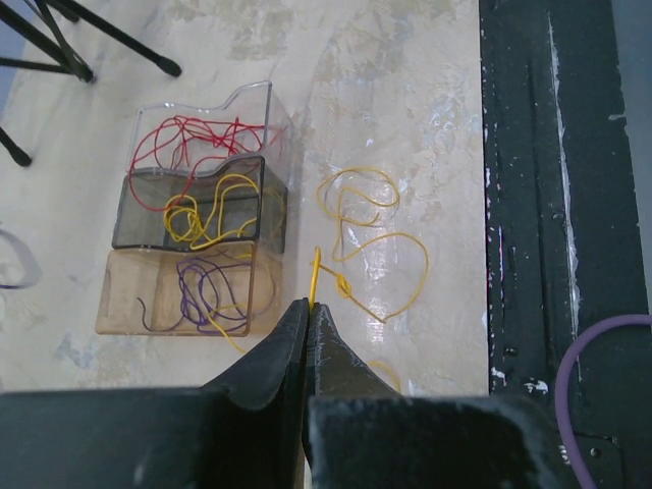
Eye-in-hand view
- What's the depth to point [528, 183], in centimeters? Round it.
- Approximately 34 cm.
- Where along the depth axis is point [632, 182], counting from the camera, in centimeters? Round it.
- It's 31 cm away.
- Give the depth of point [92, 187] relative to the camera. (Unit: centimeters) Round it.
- 51 cm, roughly.
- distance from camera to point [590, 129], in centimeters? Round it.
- Roughly 33 cm.
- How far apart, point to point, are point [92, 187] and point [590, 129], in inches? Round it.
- Straight line: 22 in.
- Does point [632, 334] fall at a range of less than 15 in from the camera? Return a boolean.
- true
